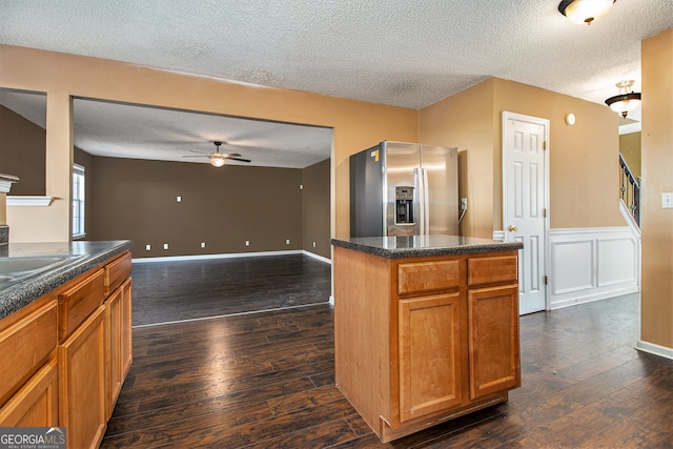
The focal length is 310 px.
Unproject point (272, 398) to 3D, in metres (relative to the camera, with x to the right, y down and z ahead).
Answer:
(-0.38, 1.02, 1.83)

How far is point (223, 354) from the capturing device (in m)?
2.42

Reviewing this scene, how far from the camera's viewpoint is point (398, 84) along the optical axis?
3355 mm

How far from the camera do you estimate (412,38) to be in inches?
97.3

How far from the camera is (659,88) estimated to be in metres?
2.42

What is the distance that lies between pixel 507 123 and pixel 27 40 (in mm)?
4308

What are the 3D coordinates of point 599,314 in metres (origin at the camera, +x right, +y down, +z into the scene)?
(2.79, 0.96, 3.28)

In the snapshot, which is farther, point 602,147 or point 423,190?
point 602,147

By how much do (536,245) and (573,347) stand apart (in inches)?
46.8

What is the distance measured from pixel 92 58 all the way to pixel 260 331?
9.53ft

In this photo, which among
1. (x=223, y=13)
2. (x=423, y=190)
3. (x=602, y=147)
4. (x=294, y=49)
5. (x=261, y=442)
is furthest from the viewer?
(x=602, y=147)

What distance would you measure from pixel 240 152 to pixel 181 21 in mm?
4535

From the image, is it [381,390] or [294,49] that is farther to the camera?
[294,49]

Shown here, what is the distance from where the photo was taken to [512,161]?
3221 millimetres

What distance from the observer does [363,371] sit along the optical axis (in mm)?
1646

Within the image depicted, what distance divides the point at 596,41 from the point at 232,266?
6472 millimetres

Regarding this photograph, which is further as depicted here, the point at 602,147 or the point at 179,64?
the point at 602,147

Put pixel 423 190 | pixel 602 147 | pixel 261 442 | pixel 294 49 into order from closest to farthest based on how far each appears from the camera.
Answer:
pixel 261 442
pixel 294 49
pixel 423 190
pixel 602 147

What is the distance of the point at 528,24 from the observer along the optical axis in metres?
2.29

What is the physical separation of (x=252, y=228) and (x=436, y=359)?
7416 millimetres

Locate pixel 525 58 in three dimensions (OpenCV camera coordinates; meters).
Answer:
(1.69, -1.49, 2.79)

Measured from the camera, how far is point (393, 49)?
2.64 meters

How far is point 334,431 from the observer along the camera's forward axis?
60.6 inches
